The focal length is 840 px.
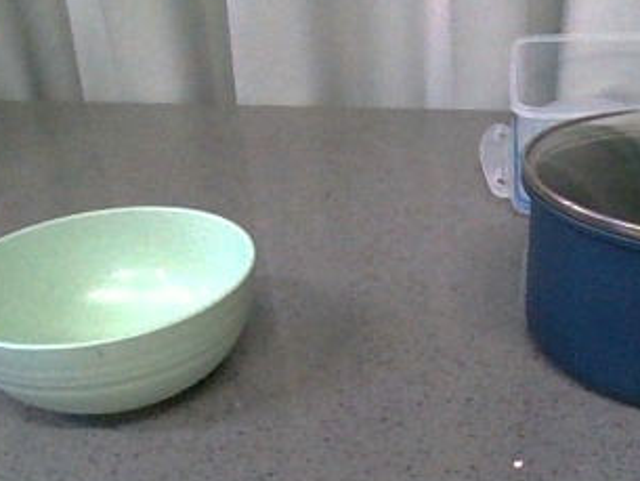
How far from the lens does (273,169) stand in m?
0.677

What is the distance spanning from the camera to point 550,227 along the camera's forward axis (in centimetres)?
36.4

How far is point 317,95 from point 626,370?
525 mm

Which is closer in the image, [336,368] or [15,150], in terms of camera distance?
[336,368]

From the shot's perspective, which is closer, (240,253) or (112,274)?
(240,253)

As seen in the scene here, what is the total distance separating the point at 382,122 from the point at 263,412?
0.434 metres

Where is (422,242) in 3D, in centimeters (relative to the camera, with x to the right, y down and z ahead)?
(6.6, 0.1, 53.3)

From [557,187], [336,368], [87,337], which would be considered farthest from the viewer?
[87,337]

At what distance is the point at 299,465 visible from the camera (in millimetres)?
344

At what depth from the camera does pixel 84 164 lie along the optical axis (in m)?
0.711

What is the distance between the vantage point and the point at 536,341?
41.3cm

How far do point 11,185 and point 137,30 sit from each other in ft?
0.738

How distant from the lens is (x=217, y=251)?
1.428ft

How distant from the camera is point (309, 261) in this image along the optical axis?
519mm

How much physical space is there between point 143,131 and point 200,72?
0.365 ft

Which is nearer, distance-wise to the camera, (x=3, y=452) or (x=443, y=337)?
(x=3, y=452)

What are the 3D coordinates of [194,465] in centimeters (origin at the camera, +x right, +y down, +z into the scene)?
(-5.2, 9.3, 35.1)

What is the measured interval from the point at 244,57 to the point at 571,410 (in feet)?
1.802

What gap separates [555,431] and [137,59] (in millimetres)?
617

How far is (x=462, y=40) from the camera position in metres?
0.757

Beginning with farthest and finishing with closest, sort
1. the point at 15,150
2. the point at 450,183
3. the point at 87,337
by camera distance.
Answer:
1. the point at 15,150
2. the point at 450,183
3. the point at 87,337

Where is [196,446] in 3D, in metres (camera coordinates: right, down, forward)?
(-0.052, 0.088, 0.363)

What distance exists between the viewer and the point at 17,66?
0.881 metres
